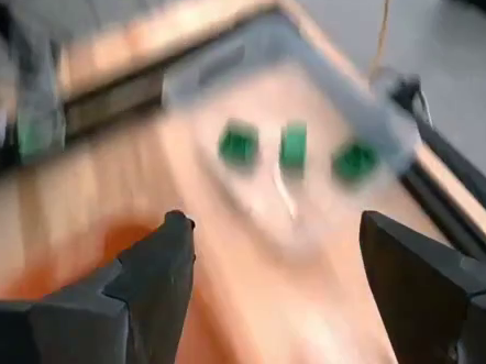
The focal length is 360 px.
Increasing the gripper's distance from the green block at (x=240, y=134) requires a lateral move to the right.
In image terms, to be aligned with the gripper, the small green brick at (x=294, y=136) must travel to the left.
